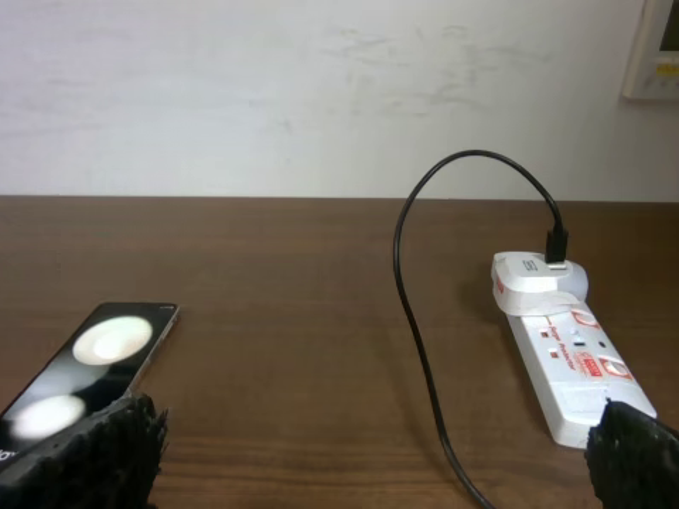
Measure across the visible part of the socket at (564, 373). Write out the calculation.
Real span ≈ 6.6 cm
Endpoints: (534, 387), (616, 351)
Span in pixels = sqrt((616 - 534)^2 + (387 - 351)^2) = 90 px
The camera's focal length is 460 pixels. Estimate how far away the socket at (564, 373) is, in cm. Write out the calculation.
Distance from the camera = focal length * real span / span in pixels = 460 * 6.6 / 90 = 33.7 cm
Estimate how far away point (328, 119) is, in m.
0.572
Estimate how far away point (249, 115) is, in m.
0.568
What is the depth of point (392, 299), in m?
0.428
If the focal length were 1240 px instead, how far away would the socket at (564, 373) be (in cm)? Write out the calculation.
Distance from the camera = focal length * real span / span in pixels = 1240 * 6.6 / 90 = 90.9 cm
